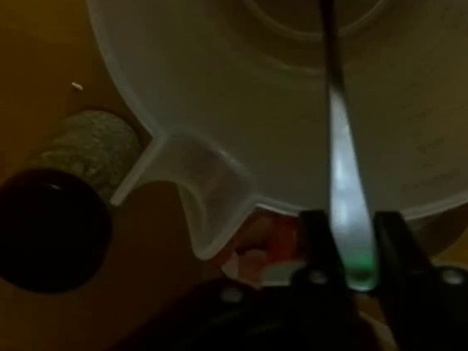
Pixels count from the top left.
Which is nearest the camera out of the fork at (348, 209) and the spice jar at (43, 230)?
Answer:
the fork
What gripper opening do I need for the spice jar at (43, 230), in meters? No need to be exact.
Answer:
approx. 0.04 meters
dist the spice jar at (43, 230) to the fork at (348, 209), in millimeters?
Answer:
approx. 111 millimeters
